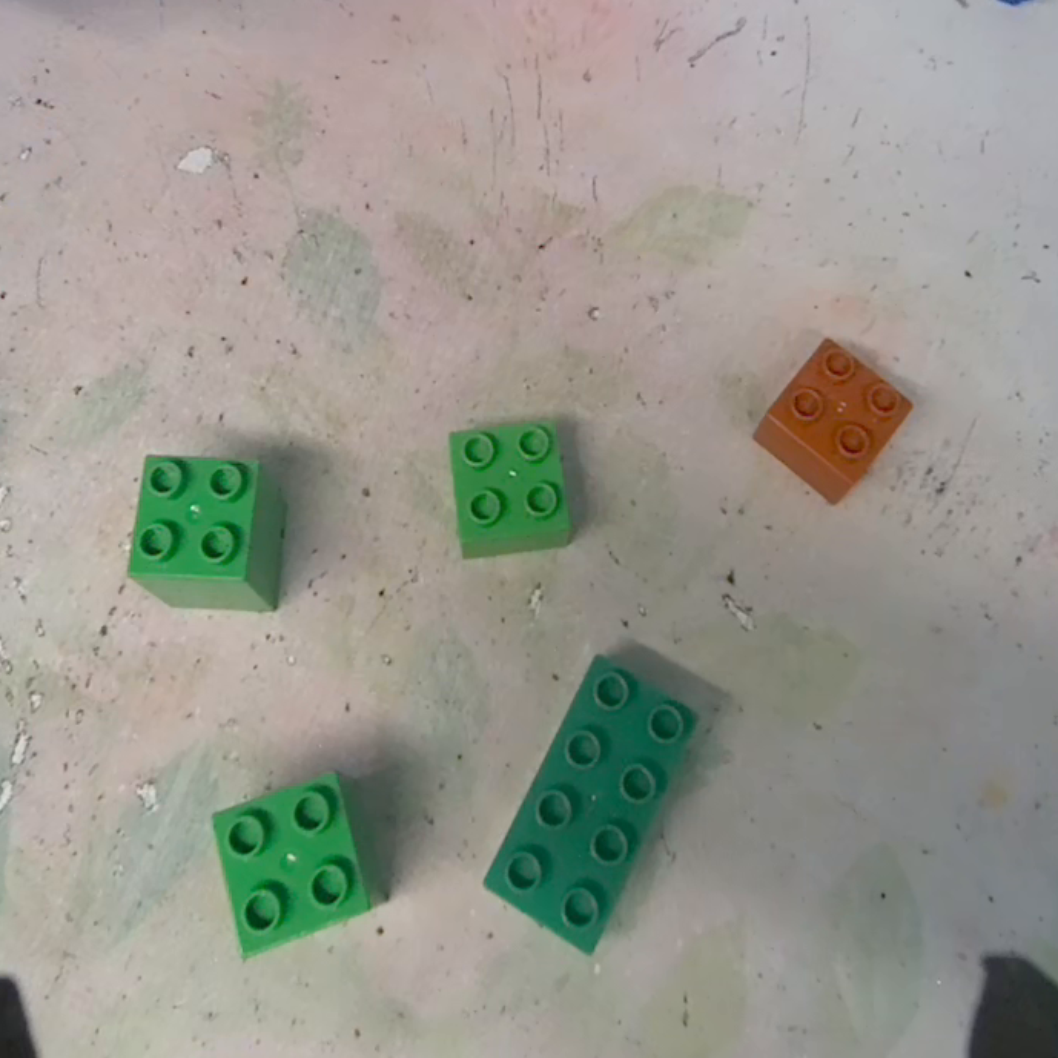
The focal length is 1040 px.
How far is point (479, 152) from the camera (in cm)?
35.6
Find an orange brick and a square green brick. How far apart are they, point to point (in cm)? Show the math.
Orange brick: pixel (836, 415), depth ≈ 30.0 cm
Square green brick: pixel (283, 837), depth ≈ 24.9 cm
Offset across the image ≈ 17.8 cm
Depth offset = 30.0 - 24.9 = 5.1 cm
Straight-line distance = sqrt(offset across the image^2 + depth offset^2) = sqrt(17.8^2 + 5.1^2) = 18.5 cm
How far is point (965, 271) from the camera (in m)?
0.337
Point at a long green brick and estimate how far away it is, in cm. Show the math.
Position in the image: (579, 831)
Opposite edges: (535, 776), (651, 832)
Size in pixels = sqrt((651 - 535)^2 + (832 - 776)^2) = 129 px
Physical size ≈ 3.2 cm
Distance from the camera = focal length * physical size / size in pixels = 1040 * 3.2 / 129 = 25.8 cm
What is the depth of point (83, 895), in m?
0.280
